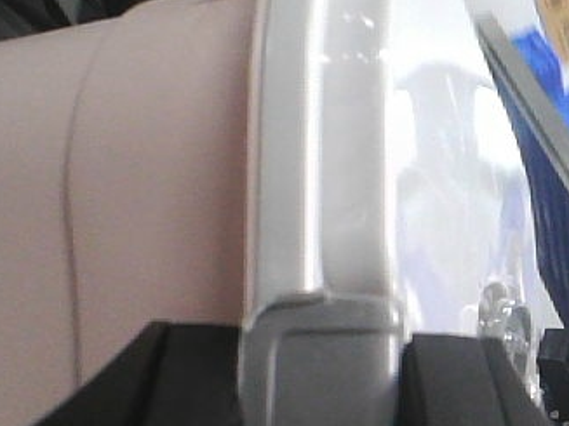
Distance of the spot at (x=61, y=181) from camera < 8 cm? Answer yes or no. Answer: no
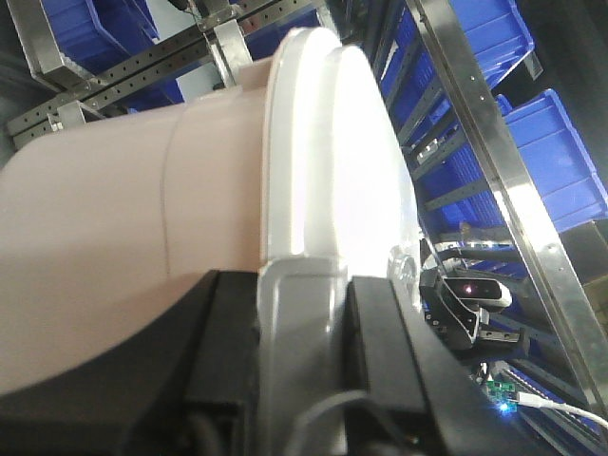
Distance of the spot at (x=314, y=441) from camera < 3.8 cm? Answer yes or no. Answer: no
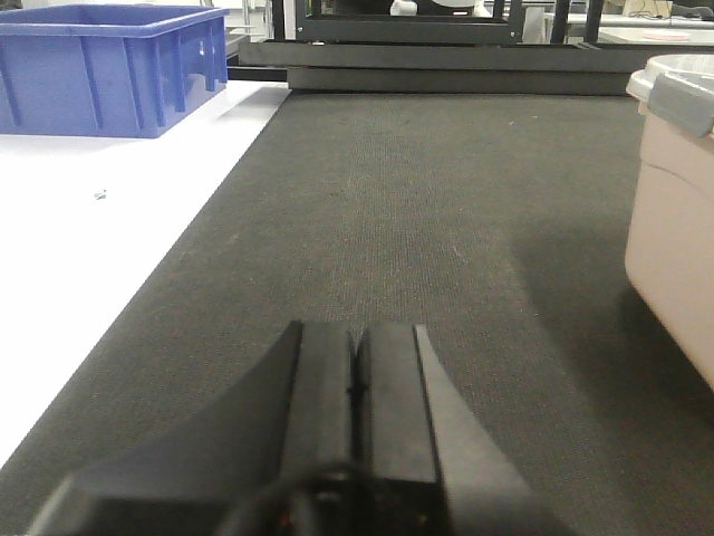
Distance of the spot at (x=35, y=141) from camera < 50 cm? Answer yes or no. Answer: no
